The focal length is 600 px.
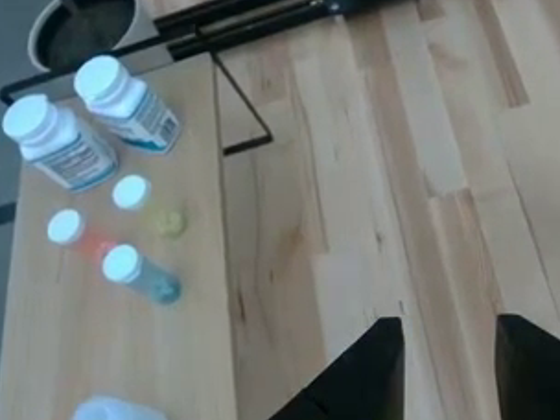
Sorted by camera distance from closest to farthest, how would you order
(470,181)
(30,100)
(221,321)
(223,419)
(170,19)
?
(223,419) < (221,321) < (30,100) < (470,181) < (170,19)

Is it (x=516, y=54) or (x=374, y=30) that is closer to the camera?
(x=516, y=54)

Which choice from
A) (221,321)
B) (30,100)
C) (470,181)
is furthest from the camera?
(470,181)

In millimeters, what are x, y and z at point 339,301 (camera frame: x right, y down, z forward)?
(60, 90, 587)

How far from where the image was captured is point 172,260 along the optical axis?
500 mm

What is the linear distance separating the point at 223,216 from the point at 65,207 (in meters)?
0.15

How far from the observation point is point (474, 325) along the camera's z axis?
525mm

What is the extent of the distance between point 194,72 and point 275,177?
0.15m

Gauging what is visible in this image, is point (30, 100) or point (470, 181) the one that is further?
point (470, 181)

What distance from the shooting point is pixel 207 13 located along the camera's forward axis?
0.83 meters

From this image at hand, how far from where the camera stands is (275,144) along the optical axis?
70.9cm

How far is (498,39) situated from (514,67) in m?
0.05

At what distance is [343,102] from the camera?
0.70 m

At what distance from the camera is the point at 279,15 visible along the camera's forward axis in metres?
0.79

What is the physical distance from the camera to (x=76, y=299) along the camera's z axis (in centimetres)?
51.6

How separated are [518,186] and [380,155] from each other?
0.506 ft

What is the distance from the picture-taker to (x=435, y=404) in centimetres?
50.6

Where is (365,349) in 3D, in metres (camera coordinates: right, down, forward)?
(0.013, 0.021, 0.088)

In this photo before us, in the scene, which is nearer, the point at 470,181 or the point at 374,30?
the point at 470,181

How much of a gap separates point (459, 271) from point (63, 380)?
34.8 centimetres

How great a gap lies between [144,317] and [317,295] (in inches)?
7.19

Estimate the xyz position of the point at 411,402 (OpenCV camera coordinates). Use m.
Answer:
(0.117, 0.173, 0.516)

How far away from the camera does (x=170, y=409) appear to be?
43.9 centimetres
